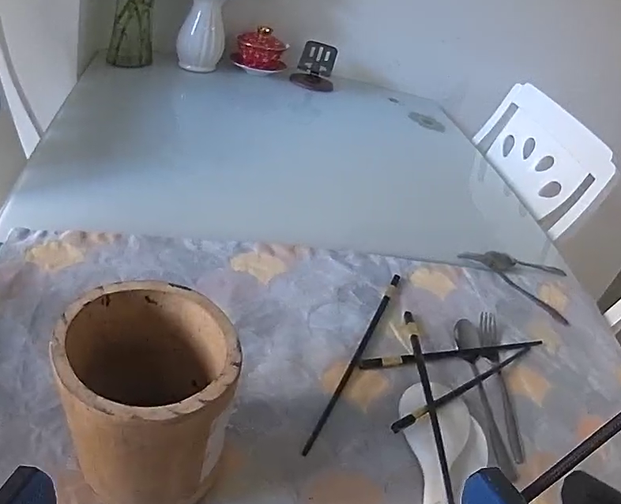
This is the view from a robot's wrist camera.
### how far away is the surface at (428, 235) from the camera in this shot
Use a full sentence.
In this image, the depth of the surface at (428, 235) is roughly 0.628 metres.

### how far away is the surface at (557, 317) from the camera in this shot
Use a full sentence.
In this image, the depth of the surface at (557, 317) is roughly 0.560 metres.

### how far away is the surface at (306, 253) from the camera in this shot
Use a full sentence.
In this image, the depth of the surface at (306, 253) is roughly 0.510 metres.

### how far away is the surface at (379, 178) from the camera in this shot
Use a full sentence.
In this image, the depth of the surface at (379, 178) is roughly 0.718 metres.

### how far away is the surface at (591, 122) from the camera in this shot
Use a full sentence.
In this image, the depth of the surface at (591, 122) is roughly 1.267 metres.

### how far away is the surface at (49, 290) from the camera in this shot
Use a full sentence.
In this image, the depth of the surface at (49, 290) is roughly 0.376 metres.

